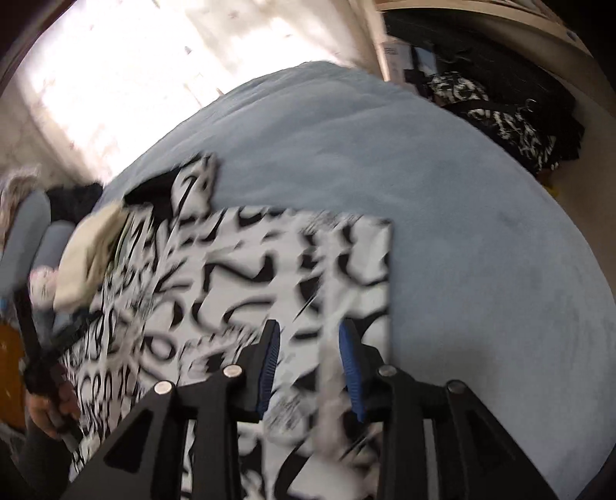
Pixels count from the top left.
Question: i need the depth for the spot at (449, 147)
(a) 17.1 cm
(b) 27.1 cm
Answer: (b) 27.1 cm

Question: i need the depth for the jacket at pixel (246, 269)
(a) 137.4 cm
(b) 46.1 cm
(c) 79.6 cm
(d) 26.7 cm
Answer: (d) 26.7 cm

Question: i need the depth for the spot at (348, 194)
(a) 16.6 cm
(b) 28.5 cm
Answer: (b) 28.5 cm

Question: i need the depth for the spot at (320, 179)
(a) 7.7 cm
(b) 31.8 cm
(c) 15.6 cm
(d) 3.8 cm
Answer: (b) 31.8 cm

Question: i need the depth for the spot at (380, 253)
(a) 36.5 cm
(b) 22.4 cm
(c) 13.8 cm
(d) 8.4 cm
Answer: (b) 22.4 cm

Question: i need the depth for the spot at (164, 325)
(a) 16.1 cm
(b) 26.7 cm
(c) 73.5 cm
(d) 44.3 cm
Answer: (b) 26.7 cm

